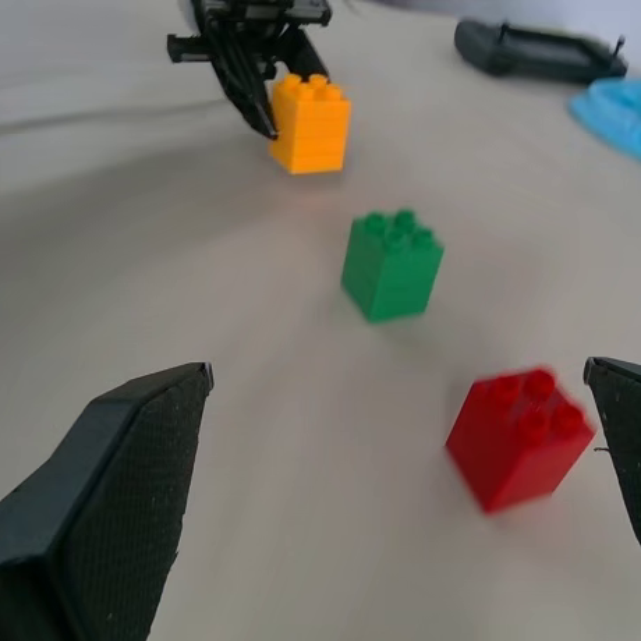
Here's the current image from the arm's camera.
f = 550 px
Input: What's the z-distance of the orange-yellow cube at (311, 110) from the camera, in mm? Answer in a sentence.
Output: The orange-yellow cube at (311, 110) appears at a camera distance of 312 mm.
Input: Which one is less deep in the scene, the red cube at (519, 435) or the green cube at (392, 261)? Answer in a sentence.
Output: Looking at the red cube at (519, 435) and the green cube at (392, 261), what sits nearer the lens is the red cube.
Input: Do you know how wide the orange-yellow cube at (311, 110) is, in mm? Answer in a sentence.
Output: The true width of the orange-yellow cube at (311, 110) is 42 mm.
